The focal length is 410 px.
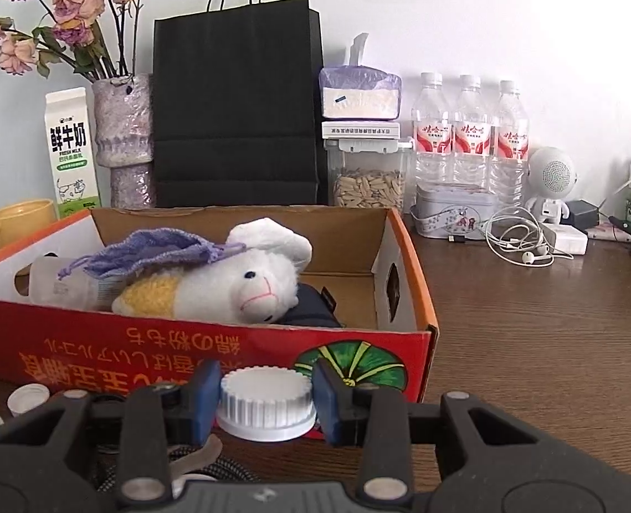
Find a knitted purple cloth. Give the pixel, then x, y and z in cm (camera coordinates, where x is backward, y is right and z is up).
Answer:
(154,254), at (-24.1, -9.9, 0.2)

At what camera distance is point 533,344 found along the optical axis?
11.36 inches

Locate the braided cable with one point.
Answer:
[209,468]

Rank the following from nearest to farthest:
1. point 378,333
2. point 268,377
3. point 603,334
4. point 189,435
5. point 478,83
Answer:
point 189,435 → point 268,377 → point 378,333 → point 603,334 → point 478,83

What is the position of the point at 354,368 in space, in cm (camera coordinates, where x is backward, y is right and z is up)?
(-18.0, 1.8, -5.0)

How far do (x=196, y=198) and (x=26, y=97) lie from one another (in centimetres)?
54.1

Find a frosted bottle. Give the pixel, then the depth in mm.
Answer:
(60, 283), 255 mm

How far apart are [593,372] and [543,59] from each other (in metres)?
0.521

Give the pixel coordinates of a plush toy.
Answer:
[232,287]

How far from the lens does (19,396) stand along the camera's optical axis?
197mm

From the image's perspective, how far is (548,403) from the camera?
22.2 cm

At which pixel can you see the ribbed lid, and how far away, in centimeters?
(265,404), 11.3 centimeters

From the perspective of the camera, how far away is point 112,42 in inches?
22.72

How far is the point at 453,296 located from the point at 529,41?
468 mm

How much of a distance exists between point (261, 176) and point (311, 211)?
0.206m

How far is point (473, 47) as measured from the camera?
55.5 centimetres

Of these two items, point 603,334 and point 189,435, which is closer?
point 189,435

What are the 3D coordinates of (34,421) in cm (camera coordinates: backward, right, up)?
(-6.6, -5.7, -3.4)

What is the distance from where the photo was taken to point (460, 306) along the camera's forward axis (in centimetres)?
35.0

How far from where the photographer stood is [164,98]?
558 millimetres

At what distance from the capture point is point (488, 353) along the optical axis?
10.99 inches

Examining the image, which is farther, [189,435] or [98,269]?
[98,269]
